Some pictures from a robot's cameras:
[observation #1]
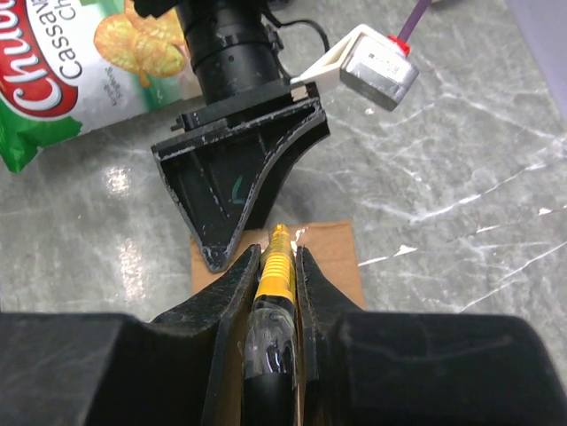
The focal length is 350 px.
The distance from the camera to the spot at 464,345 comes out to 32 millimetres.
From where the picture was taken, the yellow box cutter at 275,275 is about 113 millimetres away.
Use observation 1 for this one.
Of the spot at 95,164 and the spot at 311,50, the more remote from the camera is the spot at 311,50.
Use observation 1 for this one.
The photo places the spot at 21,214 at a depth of 357 millimetres.
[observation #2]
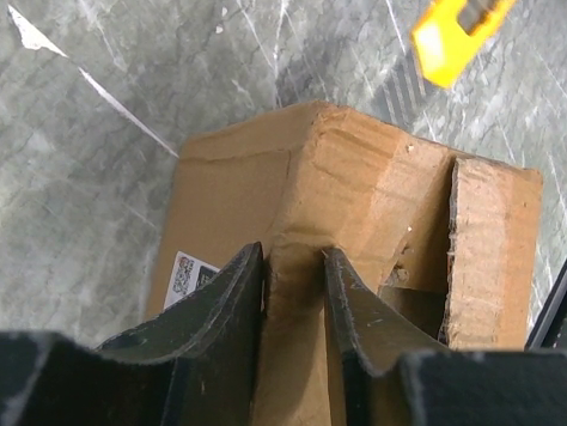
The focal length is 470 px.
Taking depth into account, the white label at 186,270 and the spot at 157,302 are 39 millimetres apart.
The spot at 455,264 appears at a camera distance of 157 millimetres.
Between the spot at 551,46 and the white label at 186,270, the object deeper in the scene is the spot at 551,46.
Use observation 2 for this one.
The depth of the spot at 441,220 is 162 millimetres.
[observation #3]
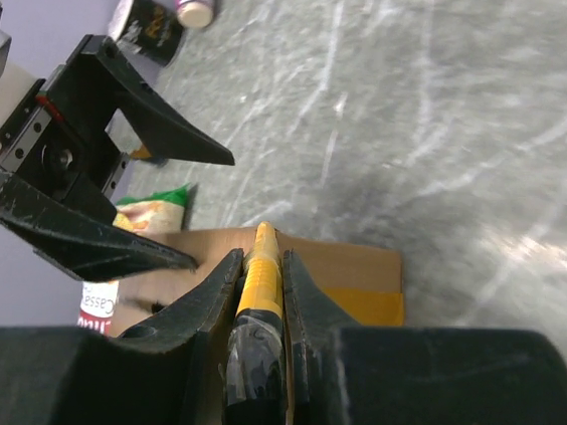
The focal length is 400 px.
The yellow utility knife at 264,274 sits 114 millimetres from the camera.
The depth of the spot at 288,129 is 443 millimetres.
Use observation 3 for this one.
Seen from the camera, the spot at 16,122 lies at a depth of 223 millimetres.
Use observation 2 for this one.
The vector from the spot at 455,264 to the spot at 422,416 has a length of 134 millimetres.
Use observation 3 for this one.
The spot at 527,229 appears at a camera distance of 250 millimetres.
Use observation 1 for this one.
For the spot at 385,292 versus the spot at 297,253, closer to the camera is the spot at 297,253.
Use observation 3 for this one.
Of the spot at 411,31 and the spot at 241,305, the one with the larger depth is the spot at 411,31.
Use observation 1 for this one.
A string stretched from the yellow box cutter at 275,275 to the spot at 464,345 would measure 84 millimetres.
